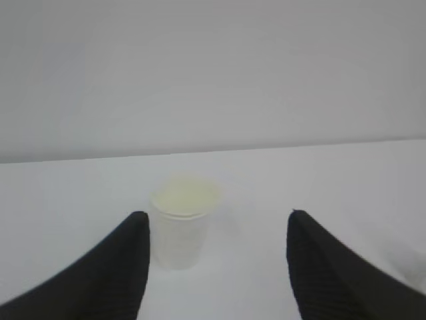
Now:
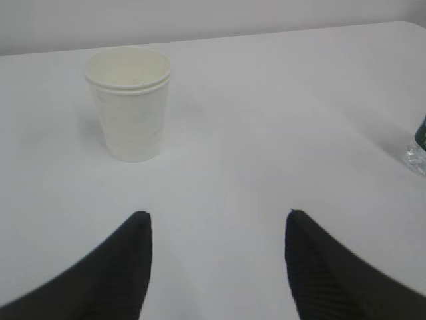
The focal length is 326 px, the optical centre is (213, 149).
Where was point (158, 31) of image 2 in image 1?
[202, 142]
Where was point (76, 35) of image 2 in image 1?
[136, 145]
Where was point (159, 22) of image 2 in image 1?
[204, 135]
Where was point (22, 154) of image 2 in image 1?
hidden
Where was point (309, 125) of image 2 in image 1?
hidden
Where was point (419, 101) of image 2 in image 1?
out of view
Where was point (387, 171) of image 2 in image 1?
hidden
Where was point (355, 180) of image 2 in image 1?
hidden
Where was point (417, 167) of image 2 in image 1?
out of view
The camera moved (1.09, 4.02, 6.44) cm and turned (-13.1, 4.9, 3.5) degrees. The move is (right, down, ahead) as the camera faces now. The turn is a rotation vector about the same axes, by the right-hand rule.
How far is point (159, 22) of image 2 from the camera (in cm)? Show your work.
Match in image 1: (204, 135)
Lens distortion: small
With the camera's turn undone = (204, 135) rotated by (13.1, -4.9, -3.5) degrees = (172, 59)
Parallax in y = 59 − 22 = 37 px
Pixels from centre = 59 − 149 = -90 px
Depth = (focal length × move down − pixels from centre × move ahead) / parallax = (326 × 4.02 − (-90) × 6.44) / 37 = (1310.52 − (-579.6)) / 37 = 1890.12 / 37 = 51.1 cm
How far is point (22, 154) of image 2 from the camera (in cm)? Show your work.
Match in image 1: hidden, so can't triangulate
Estimated depth ≈ 30.6 cm
